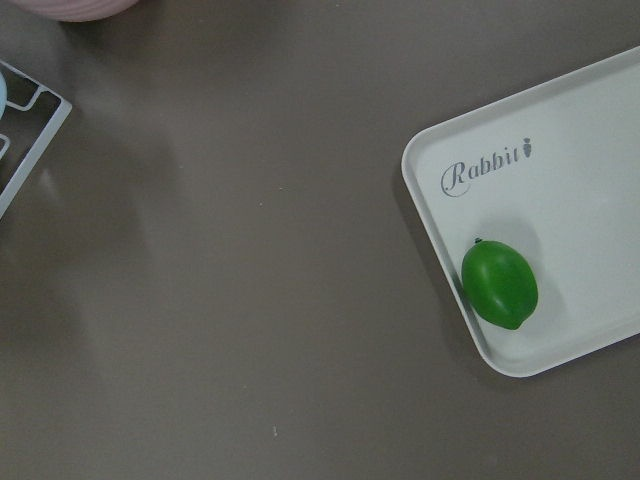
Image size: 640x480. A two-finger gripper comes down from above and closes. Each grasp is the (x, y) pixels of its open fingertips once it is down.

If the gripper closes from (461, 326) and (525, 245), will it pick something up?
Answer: Yes

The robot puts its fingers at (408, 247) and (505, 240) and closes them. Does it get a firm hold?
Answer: No

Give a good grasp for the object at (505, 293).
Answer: [[489, 232], [496, 337]]

